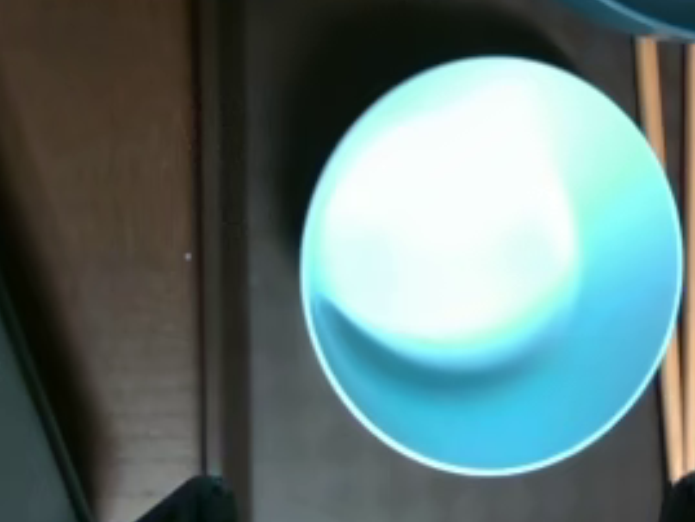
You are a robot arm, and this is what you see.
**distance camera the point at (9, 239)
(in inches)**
10.0in

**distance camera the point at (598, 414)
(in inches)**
9.9in

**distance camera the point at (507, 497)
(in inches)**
11.5in

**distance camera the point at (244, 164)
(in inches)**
10.5in

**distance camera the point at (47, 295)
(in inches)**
10.1in

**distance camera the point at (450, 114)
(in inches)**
10.2in

